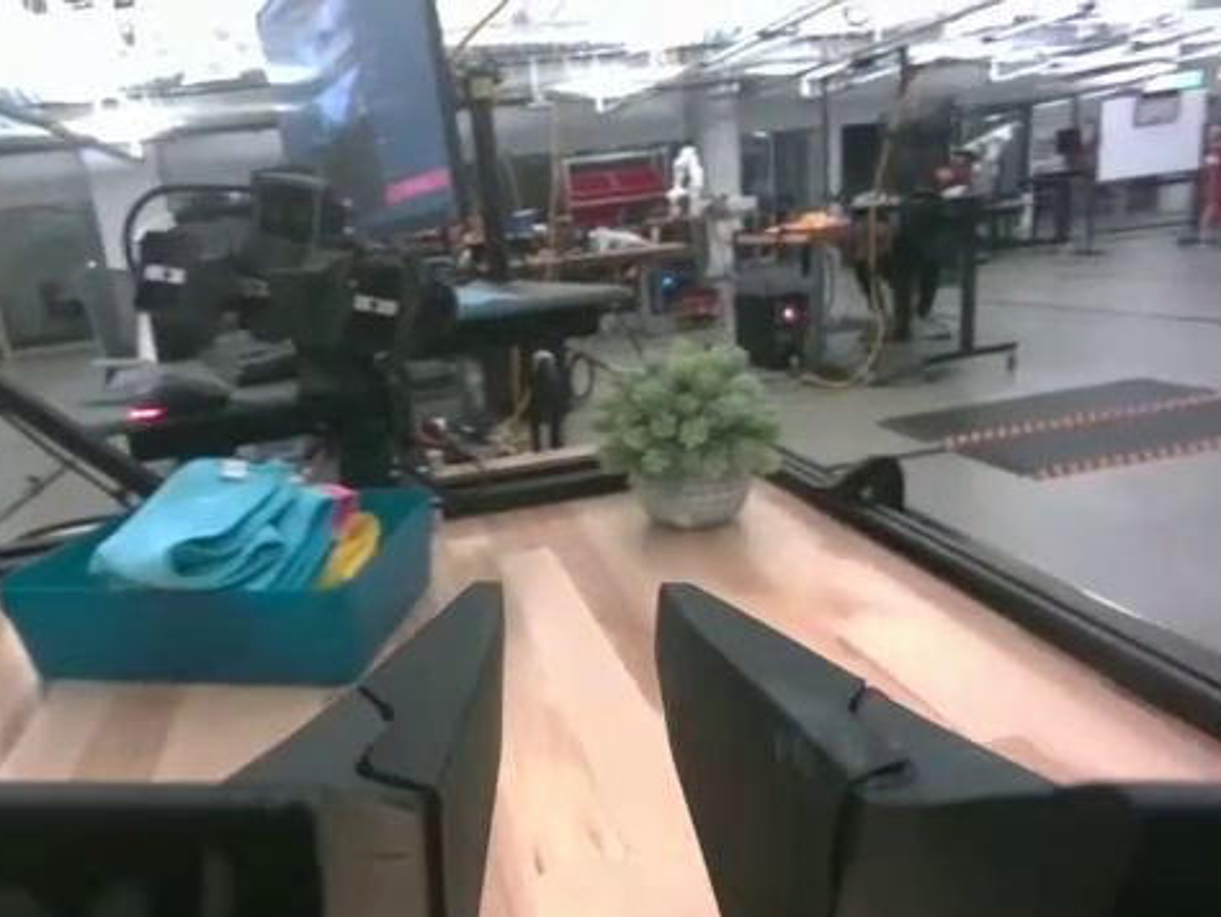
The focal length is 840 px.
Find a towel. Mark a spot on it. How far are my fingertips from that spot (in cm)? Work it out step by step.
Where the fingertips would meet: at (581, 612), depth ≈ 10.9 cm
Towel: at (230, 529), depth ≈ 50.6 cm
Ahead = object depth − fingertip depth = 50.6 − 10.9 = 39.7 cm
Right of the fingertips ≈ -17.4 cm
Down from the fingertips ≈ 1.8 cm
Straight-line distance = √(ahead² + right² + down²) = √(39.7² + (-17.4)² + 1.8²) = 43.4 cm
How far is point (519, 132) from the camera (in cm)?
490.6
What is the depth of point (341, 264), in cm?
55.0
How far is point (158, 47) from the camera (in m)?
4.406
